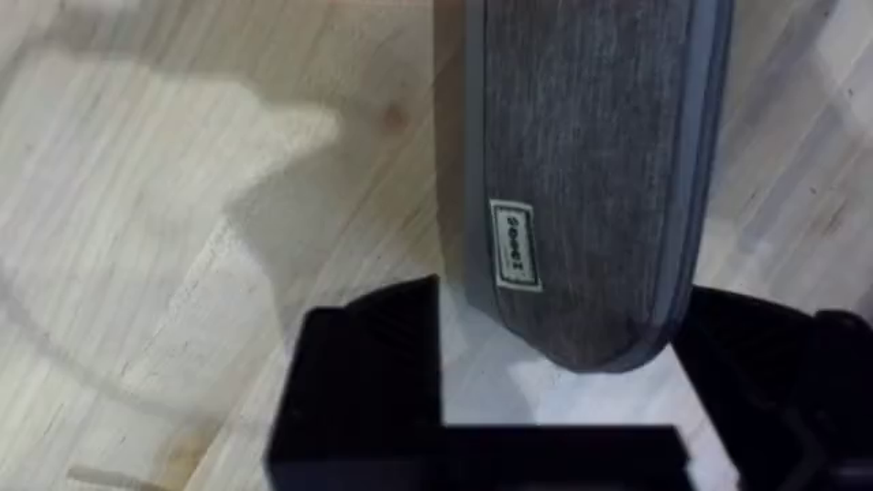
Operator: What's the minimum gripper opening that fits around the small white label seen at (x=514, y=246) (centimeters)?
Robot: About 1.5 cm, judging by the image.
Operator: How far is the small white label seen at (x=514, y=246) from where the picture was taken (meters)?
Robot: 0.192 m from the camera.
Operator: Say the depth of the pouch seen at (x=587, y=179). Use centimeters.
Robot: 17.1 cm, roughly.
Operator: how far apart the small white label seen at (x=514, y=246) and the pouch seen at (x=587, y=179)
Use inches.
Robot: 1.5 in or so.
